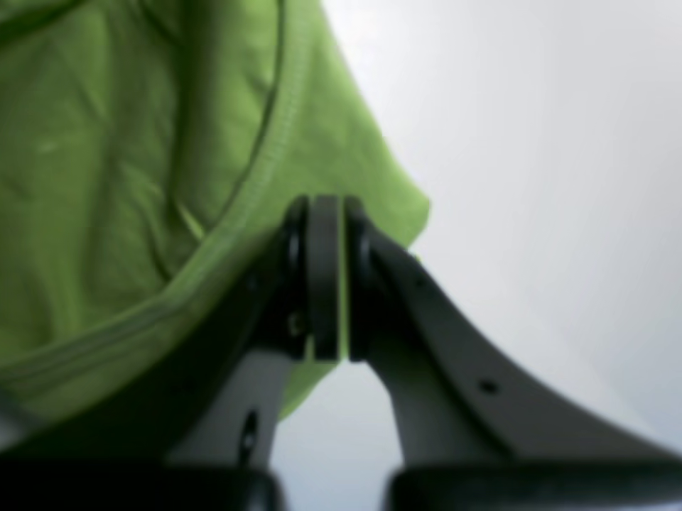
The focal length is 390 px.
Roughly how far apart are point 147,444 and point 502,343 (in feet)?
0.77

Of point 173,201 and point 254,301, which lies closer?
point 254,301

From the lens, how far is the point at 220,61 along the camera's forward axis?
133mm

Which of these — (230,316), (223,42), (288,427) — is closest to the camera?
(230,316)

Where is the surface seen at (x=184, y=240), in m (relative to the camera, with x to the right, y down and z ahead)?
(-0.057, -0.005, 0.140)

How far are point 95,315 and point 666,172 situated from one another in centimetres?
34.8

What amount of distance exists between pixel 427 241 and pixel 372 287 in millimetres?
127

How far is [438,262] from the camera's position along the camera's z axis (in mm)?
216

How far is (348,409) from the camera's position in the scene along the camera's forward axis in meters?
0.21

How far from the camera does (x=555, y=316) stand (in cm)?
25.6

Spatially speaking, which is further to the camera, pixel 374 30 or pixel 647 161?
pixel 647 161

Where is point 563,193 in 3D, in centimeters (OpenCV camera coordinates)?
(13.6, -3.8, 23.9)

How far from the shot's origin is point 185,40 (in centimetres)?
13.5

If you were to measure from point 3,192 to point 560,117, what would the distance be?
10.59 inches

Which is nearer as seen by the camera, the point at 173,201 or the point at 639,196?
the point at 173,201

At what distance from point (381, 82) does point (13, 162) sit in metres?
0.15

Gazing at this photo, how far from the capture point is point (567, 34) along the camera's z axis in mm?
217

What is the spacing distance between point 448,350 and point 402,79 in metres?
0.16

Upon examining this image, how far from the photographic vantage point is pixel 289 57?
0.438ft

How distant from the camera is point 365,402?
215mm

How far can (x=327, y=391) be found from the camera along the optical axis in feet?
0.67

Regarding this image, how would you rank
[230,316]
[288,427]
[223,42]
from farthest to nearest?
[288,427] > [223,42] > [230,316]

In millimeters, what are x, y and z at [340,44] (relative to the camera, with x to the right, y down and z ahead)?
(0, -95, 175)
